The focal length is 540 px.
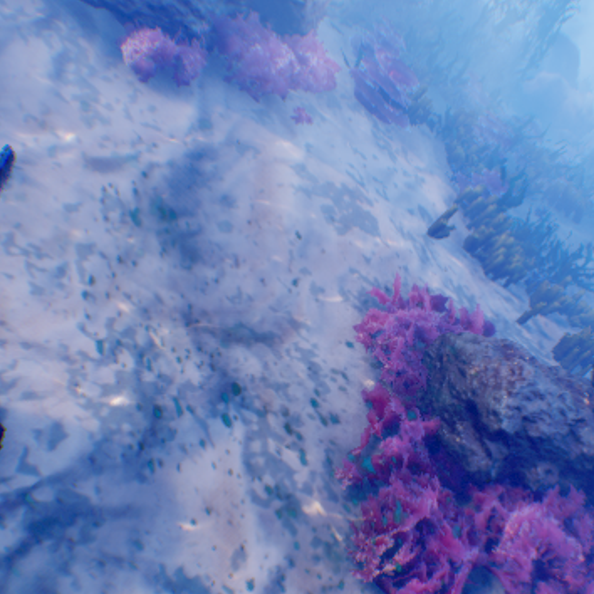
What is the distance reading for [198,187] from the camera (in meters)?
7.34

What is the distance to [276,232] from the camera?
7348 mm

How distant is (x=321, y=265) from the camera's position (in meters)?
7.29

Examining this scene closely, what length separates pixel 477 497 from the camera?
5.30m

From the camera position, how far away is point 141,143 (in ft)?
24.3

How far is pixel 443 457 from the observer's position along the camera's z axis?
18.5ft

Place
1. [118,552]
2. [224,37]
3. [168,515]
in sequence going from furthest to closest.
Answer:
[224,37], [168,515], [118,552]

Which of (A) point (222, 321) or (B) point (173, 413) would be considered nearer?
(B) point (173, 413)

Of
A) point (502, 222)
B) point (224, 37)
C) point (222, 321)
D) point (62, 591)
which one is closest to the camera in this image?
point (62, 591)

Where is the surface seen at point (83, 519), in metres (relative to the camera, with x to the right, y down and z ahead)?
(-1.56, 1.68, 4.16)

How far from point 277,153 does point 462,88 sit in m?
10.4

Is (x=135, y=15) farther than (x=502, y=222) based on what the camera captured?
No

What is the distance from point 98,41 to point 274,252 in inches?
142

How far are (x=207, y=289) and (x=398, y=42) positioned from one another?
851 centimetres

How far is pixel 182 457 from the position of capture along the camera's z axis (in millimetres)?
4820

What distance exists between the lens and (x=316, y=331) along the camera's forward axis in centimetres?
653

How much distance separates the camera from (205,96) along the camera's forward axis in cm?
830

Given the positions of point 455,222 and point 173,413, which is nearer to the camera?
point 173,413

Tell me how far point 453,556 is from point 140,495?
2.80 meters

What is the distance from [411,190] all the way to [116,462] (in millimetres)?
7337

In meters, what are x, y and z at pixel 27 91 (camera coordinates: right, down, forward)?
(-2.95, -2.26, 7.10)

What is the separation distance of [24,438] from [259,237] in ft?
12.1

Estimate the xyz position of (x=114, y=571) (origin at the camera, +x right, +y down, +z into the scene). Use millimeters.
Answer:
(-1300, 2015, 3982)
